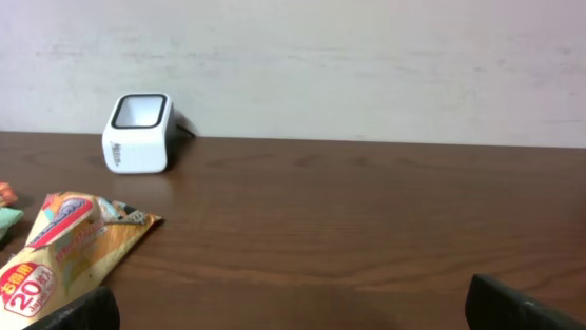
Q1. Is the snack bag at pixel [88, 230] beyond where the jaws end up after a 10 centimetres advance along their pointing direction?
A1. Yep

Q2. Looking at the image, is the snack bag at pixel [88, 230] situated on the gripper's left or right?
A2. Left

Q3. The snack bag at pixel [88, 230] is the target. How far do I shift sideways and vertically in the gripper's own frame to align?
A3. 17.9 centimetres to the left, then 9.1 centimetres down

